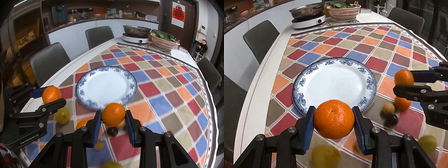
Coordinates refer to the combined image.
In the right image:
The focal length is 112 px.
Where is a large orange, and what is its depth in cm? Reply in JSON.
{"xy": [334, 119], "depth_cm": 8.5}
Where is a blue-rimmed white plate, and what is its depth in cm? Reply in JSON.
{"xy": [335, 84], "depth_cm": 29.0}
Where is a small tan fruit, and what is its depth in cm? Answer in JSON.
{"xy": [388, 108], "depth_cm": 20.3}
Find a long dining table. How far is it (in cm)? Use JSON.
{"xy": [262, 103], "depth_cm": 27.3}
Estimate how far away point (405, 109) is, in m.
0.202
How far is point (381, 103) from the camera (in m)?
0.237
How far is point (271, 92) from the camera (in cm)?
29.7
